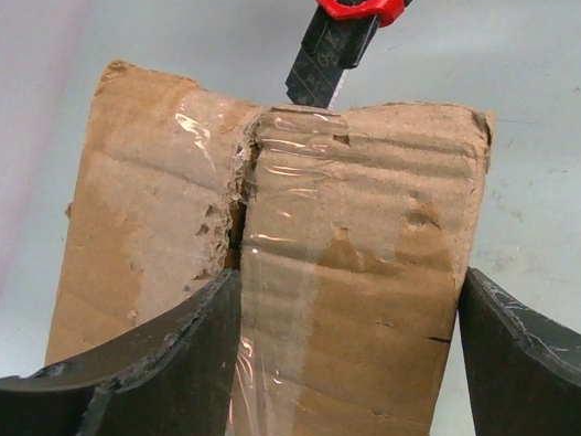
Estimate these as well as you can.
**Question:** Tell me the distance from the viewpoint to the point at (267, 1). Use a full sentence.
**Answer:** From where the picture was taken, the point at (267, 1) is about 52.5 cm away.

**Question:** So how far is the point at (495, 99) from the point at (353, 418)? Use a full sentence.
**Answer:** The distance of the point at (495, 99) from the point at (353, 418) is about 31.8 cm.

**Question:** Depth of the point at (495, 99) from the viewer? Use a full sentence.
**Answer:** The distance between the camera and the point at (495, 99) comes out to 36.4 cm.

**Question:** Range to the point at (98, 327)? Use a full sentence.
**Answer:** From the lens, the point at (98, 327) is about 15.9 cm away.

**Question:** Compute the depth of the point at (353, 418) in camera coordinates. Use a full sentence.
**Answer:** From the viewpoint of this photo, the point at (353, 418) is 12.7 cm away.

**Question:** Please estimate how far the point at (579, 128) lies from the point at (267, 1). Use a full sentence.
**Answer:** distance from the point at (579, 128) to the point at (267, 1) is roughly 35.3 cm

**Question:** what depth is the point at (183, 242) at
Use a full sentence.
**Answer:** Seen from the camera, the point at (183, 242) lies at a depth of 14.6 cm.

